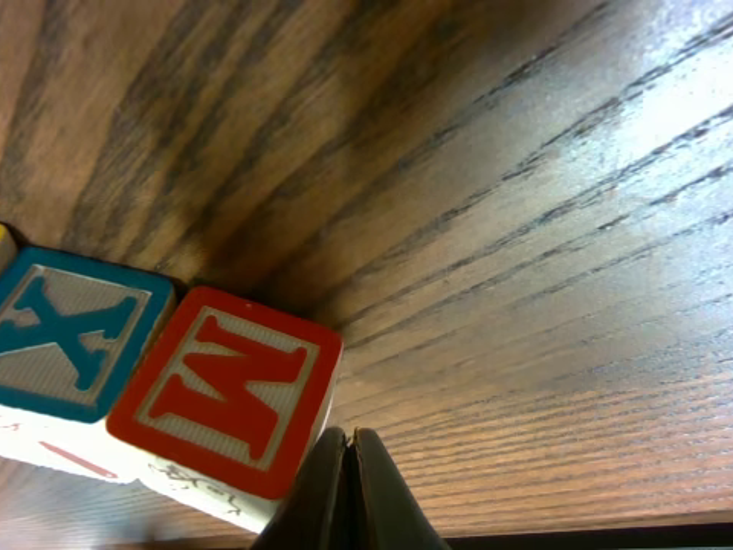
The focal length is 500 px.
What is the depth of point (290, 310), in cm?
9.5
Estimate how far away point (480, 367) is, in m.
0.099
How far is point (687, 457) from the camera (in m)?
0.114
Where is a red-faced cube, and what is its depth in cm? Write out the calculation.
Location: (222, 407)
Edge pixels: (147, 357), (308, 447)
Apparent size = √((308 - 147)² + (447 - 357)²) = 184 px
Actual size ≈ 3.1 cm
Distance = focal length · actual size / apparent size = 500 · 3.1 / 184 = 8.4 cm
